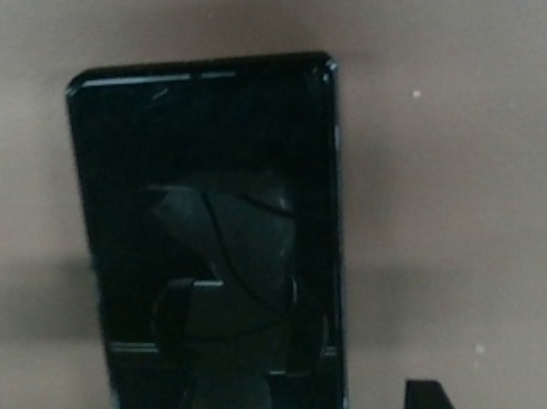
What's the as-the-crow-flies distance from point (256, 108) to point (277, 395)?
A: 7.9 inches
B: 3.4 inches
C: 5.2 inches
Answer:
B: 3.4 inches
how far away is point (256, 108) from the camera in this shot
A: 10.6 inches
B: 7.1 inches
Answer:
B: 7.1 inches
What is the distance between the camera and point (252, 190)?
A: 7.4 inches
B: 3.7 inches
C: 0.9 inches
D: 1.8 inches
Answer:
A: 7.4 inches
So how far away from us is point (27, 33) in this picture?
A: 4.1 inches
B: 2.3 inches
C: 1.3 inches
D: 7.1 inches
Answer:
D: 7.1 inches
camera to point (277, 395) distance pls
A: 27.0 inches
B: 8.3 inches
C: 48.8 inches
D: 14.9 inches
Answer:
B: 8.3 inches
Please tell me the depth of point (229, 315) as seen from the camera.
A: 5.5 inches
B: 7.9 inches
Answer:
B: 7.9 inches
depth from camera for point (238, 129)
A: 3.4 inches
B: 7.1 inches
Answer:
B: 7.1 inches
